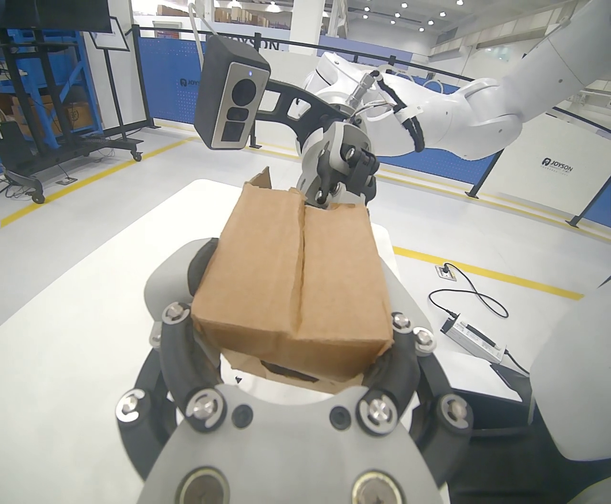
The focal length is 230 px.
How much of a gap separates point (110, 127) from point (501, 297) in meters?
4.14

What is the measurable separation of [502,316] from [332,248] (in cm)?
174.9

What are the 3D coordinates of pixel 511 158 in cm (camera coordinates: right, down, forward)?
(261.4, -117.0, 253.7)

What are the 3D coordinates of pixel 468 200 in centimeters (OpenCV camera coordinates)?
(211.9, -67.7, 266.0)

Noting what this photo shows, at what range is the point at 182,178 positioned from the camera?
205.7 cm

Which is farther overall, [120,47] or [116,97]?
[116,97]

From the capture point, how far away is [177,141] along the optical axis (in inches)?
111.09

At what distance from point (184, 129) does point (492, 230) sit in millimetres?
3957

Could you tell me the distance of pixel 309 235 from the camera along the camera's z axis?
109 mm

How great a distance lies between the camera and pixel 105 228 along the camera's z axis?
1383 millimetres

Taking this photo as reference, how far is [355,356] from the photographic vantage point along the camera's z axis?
0.08 m

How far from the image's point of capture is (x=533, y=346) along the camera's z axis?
1.14 metres

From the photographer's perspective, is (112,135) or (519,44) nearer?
(112,135)

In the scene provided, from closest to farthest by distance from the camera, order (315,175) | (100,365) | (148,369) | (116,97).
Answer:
1. (148,369)
2. (315,175)
3. (100,365)
4. (116,97)

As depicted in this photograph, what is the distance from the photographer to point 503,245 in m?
1.93

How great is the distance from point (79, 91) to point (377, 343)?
136.12 inches

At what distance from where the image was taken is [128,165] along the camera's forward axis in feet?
6.91

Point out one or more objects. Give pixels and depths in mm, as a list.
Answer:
- carton (296, 277): 91 mm
